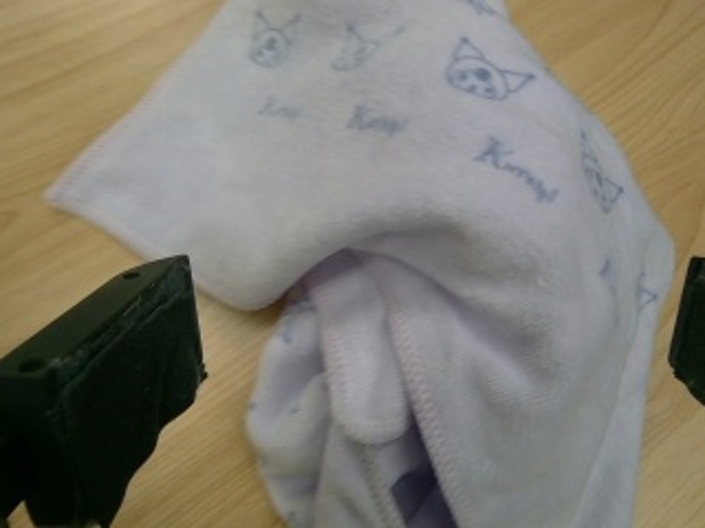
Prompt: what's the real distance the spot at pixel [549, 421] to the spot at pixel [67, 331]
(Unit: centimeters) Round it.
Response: ~13 centimeters

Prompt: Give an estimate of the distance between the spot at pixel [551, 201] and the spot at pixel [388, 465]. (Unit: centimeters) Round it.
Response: roughly 9 centimeters

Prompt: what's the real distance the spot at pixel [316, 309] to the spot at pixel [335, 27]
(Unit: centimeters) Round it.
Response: That's roughly 11 centimeters.

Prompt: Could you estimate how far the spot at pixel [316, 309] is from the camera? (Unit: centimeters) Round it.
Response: About 18 centimeters.

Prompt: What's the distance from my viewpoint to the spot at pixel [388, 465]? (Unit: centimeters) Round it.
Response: The spot at pixel [388, 465] sits about 15 centimeters away.

